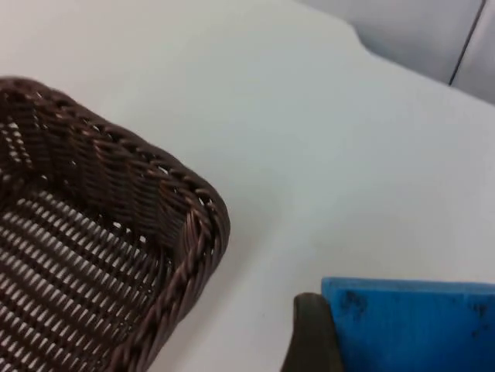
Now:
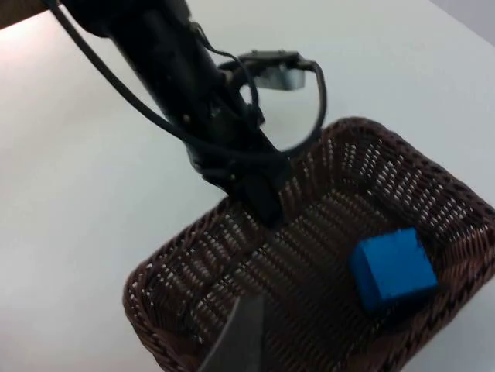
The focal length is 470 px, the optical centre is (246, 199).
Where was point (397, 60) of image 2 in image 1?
[210, 58]
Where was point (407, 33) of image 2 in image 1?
[214, 24]
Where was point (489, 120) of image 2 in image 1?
[318, 95]
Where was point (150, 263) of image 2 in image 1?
out of view
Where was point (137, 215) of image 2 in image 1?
out of view
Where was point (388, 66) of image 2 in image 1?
[201, 67]
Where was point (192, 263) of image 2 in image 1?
out of view
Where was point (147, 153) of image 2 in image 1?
out of view
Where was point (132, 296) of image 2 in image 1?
out of view
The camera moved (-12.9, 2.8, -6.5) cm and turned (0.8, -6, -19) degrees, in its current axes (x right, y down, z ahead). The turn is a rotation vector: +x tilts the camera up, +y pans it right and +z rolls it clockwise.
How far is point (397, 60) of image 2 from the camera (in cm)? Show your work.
Match in image 1: (210, 58)
Lens distortion: small
With the camera's turn undone = (210, 58) rotated by (-0.8, 6, 19) degrees = (305, 69)
Shift in x = 305 - 397 = -92 px
Pixels from centre = 305 - 246 = 59 px
Depth = (focal length * move right - pixels from centre * move ahead) / shift = (470 * (-12.9) - 59 * (-6.5)) / (-92) = (-6063 - (-383.5)) / (-92) = -5679.5 / (-92) = 61.7 cm
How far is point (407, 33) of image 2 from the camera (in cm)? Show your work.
Match in image 1: (214, 24)
Lens distortion: small
With the camera's turn undone = (214, 24) rotated by (-0.8, 6, 19) degrees = (320, 38)
Shift in x = 320 - 407 = -87 px
Pixels from centre = 320 - 246 = 74 px
Depth = (focal length * move right - pixels from centre * move ahead) / shift = (470 * (-12.9) - 74 * (-6.5)) / (-87) = (-6063 - (-481)) / (-87) = -5582 / (-87) = 64.2 cm
